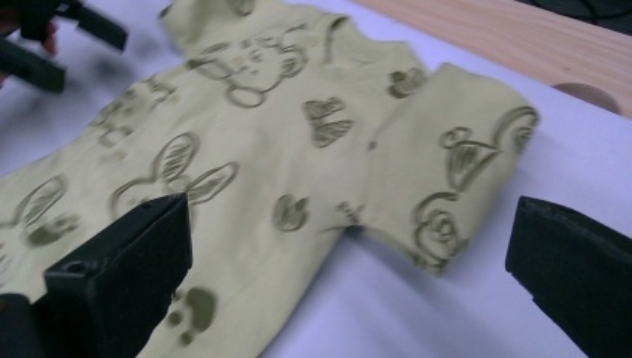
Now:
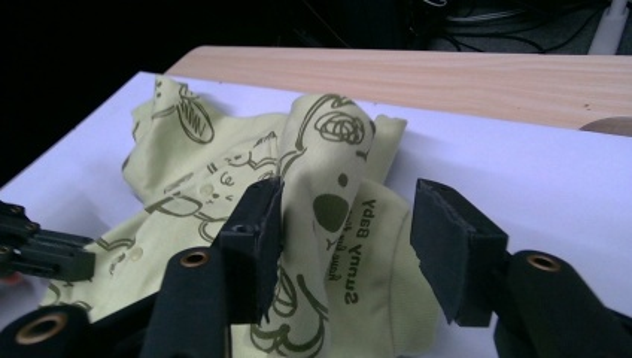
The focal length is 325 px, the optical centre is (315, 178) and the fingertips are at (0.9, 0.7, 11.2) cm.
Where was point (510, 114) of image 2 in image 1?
[504, 60]
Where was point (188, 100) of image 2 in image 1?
out of view
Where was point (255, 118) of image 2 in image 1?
[293, 7]
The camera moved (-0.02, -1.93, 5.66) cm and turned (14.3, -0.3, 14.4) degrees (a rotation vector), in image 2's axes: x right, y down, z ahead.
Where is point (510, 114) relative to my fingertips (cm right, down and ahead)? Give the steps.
In image 1: (504, 60)
Lens distortion: small
Without the rotation = (504, 60) rotated by (-14.3, 0.3, -14.4) degrees = (470, 105)
Parallax in x = 470 − 510 = -40 px
Pixels from centre = 470 − 315 = 155 px
Depth = (focal length × move right − pixels from centre × move ahead) ÷ parallax = (325 × (-0.02) − 155 × 5.66) ÷ (-40) = (-6.5 − 877.3) ÷ (-40) = -883.8 ÷ (-40) = 22.1 cm
Right of the camera = (x − centre x) × depth ÷ focal length = (510 − 315) × 22.1 ÷ 325 = 13.3 cm
Down from the camera = (y − centre y) × depth ÷ focal length = (114 − 178) × 22.1 ÷ 325 = -4.4 cm
From the fingertips = (right, down, depth) − fingertips = (13.3, -4.4, 22.1) − (0.9, 0.7, 11.2) = (12.4, -5.1, 10.9) cm
Between the fingers? no
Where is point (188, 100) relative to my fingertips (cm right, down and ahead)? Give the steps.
In image 1: out of view, so can't triangulate
Estimated depth ≈ 28.2 cm
Right of the camera = (x − centre x) × depth ÷ focal length = (188 − 315) × 28.2 ÷ 325 = -11.0 cm
Down from the camera = (y − centre y) × depth ÷ focal length = (100 − 178) × 28.2 ÷ 325 = -6.8 cm
From the fingertips = (right, down, depth) − fingertips = (-11.0, -6.8, 28.2) − (0.9, 0.7, 11.2) = (-11.9, -7.5, 17.0) cm
Between the fingers? no
